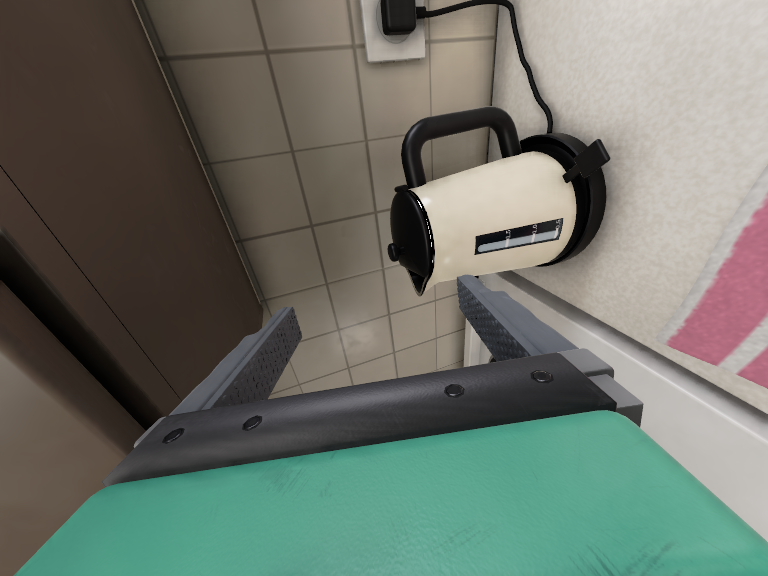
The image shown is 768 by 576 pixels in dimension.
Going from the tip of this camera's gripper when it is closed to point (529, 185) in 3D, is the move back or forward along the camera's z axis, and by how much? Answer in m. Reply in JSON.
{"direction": "forward", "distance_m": 0.125}

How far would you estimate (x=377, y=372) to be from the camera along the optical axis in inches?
25.16

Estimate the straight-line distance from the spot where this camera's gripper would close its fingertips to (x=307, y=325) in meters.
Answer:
0.37

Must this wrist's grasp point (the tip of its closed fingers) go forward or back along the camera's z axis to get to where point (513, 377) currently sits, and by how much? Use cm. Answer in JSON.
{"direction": "back", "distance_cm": 11.9}

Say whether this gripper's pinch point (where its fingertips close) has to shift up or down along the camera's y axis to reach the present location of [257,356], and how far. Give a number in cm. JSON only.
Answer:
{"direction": "down", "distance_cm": 1.9}

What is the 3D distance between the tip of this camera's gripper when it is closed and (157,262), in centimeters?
15.5

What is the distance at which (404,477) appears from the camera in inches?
1.84

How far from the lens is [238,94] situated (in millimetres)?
336

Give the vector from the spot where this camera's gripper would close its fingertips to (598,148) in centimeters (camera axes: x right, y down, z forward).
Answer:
(21.9, -15.3, 8.7)

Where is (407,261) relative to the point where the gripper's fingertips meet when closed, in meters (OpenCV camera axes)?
(0.035, -0.048, 0.168)

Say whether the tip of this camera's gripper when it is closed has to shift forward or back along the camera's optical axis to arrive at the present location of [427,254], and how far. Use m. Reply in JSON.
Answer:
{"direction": "forward", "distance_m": 0.115}

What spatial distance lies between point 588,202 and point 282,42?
0.41 m

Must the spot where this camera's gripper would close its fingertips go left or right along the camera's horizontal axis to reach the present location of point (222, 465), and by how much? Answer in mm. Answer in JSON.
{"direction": "left", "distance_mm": 30}

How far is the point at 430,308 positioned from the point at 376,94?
0.40m

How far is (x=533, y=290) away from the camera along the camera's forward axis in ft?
1.53

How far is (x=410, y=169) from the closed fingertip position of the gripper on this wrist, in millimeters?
206

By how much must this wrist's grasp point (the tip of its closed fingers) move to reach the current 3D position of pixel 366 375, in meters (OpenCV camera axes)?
(-0.036, 0.189, 0.446)

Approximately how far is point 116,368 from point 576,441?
0.18 meters

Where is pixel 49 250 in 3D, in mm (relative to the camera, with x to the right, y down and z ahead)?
(-138, -15, 112)

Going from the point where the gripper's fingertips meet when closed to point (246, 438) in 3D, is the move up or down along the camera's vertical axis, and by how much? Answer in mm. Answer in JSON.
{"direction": "down", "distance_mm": 22}
